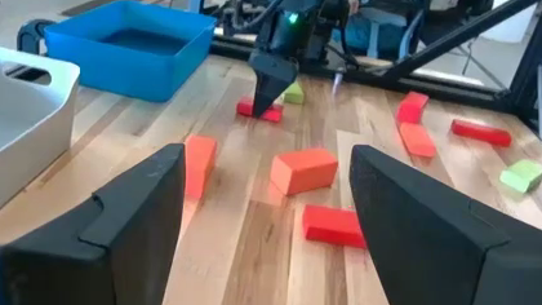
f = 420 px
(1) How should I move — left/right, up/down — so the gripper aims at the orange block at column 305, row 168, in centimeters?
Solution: right by 5.4 centimeters / down by 15.1 centimeters
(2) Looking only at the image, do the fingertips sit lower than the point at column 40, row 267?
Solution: no
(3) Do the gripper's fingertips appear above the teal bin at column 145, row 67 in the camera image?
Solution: no
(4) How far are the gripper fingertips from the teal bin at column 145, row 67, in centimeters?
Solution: 44.1 centimeters
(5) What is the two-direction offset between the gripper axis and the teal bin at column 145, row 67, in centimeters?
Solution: left by 12.9 centimeters / down by 9.5 centimeters
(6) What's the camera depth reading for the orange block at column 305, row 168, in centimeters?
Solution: 40.4 centimeters
